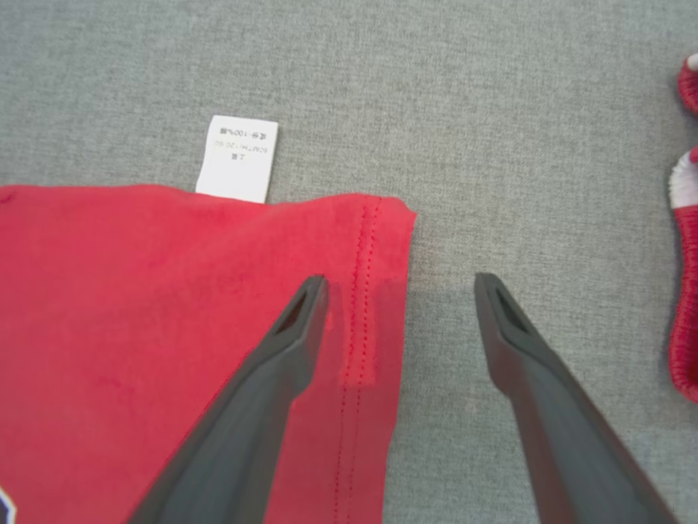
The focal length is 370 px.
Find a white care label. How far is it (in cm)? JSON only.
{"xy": [239, 141], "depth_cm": 13.7}
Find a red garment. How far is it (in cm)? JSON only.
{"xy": [100, 294], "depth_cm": 12.6}
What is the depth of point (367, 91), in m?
0.147
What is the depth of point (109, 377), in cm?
12.5
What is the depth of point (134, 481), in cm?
12.3
